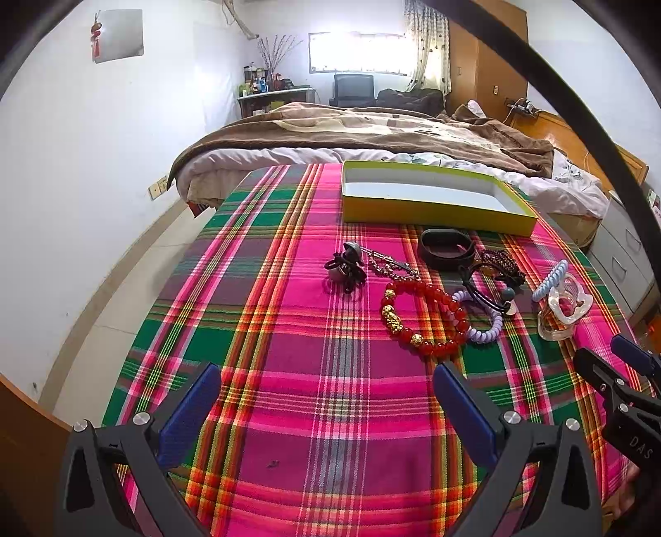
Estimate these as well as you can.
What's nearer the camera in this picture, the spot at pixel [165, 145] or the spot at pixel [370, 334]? spot at pixel [370, 334]
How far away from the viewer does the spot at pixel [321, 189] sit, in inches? 14.6
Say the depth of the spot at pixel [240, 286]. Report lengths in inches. 8.8
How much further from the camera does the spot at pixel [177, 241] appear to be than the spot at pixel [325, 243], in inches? 38.8
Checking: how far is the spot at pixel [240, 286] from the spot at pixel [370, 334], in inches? 4.9
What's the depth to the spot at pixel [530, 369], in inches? 5.8
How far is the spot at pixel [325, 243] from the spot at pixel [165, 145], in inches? 66.0
